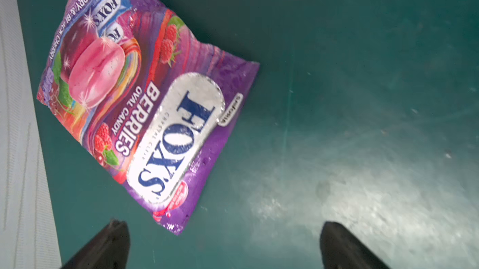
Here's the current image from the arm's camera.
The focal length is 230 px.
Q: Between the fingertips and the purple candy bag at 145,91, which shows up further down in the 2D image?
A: The fingertips are further down in the 2D image.
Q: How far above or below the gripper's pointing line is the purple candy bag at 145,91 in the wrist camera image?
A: Estimate: 1.2 inches up.
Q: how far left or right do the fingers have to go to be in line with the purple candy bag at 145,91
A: Just about 1.9 inches to the left.
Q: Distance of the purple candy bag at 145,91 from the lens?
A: That's 5.6 inches.
